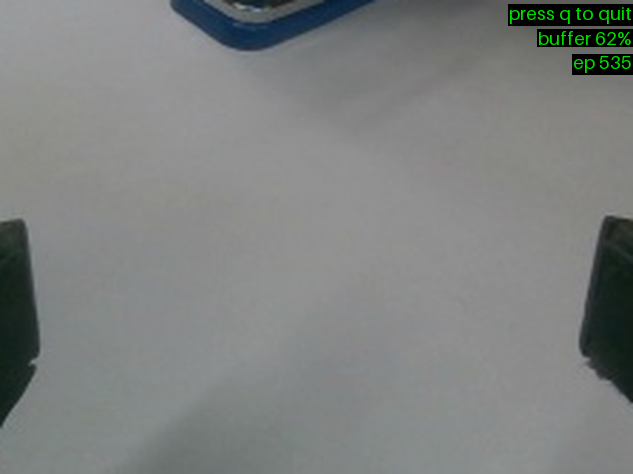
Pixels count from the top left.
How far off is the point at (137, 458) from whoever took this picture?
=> Somewhere near 5.4 inches.
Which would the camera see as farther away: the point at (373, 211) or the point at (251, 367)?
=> The point at (373, 211) is the more distant one.
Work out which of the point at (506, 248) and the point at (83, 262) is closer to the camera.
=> Pretty sure it's the point at (83, 262).
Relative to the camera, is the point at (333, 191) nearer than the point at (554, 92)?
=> Yes.
